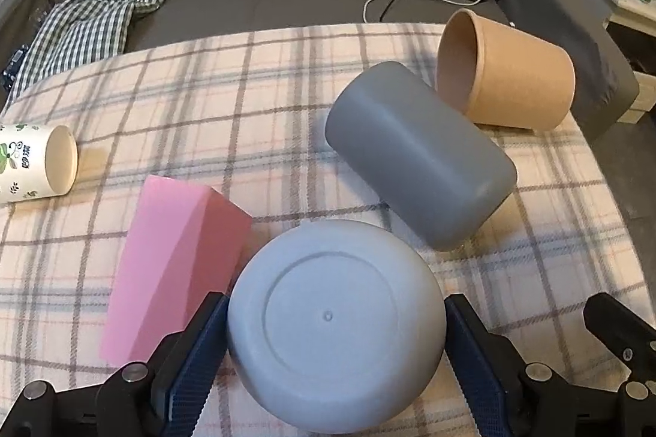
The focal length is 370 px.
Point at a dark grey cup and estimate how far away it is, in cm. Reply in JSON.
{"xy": [424, 157], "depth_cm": 18.5}
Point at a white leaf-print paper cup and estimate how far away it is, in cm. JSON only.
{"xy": [41, 165], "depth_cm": 19.6}
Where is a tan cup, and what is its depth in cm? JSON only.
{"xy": [497, 74], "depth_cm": 21.1}
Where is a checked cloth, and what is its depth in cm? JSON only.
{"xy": [230, 114], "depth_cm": 27.6}
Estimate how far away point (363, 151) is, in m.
0.21
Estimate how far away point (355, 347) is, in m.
0.09
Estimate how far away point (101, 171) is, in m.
0.25
